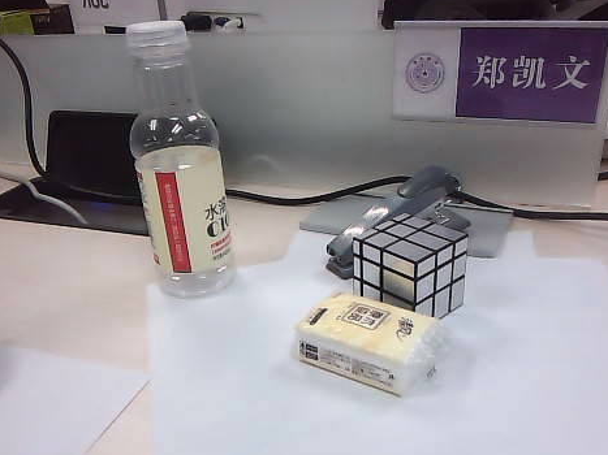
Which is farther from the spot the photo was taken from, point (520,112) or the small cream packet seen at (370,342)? Point (520,112) is deeper.
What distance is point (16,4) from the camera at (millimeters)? Roughly 988 mm from the viewpoint.
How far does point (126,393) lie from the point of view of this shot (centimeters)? Depth: 36.9 cm.
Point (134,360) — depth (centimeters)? Roughly 39.9 cm.
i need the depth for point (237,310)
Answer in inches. Maybe 17.6 in.
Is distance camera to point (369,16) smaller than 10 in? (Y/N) N
